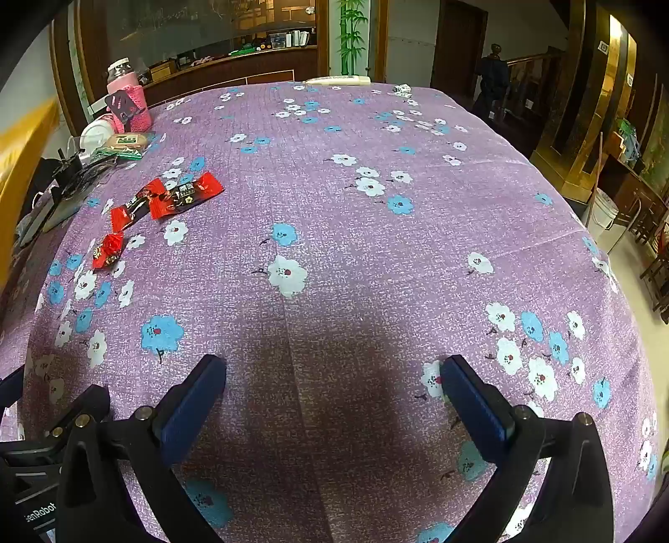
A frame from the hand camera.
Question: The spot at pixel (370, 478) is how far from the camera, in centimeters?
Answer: The depth of the spot at pixel (370, 478) is 8.1 cm.

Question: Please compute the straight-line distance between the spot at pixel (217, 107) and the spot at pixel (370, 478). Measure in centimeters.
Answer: Going straight from the spot at pixel (217, 107) to the spot at pixel (370, 478) covers 52.9 cm.

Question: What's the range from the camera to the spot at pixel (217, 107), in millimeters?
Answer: The spot at pixel (217, 107) has a depth from the camera of 350 mm.

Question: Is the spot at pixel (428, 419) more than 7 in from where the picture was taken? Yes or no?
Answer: no

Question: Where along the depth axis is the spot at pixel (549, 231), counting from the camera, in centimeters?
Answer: Relative to the camera, the spot at pixel (549, 231) sits at a depth of 16.6 cm.

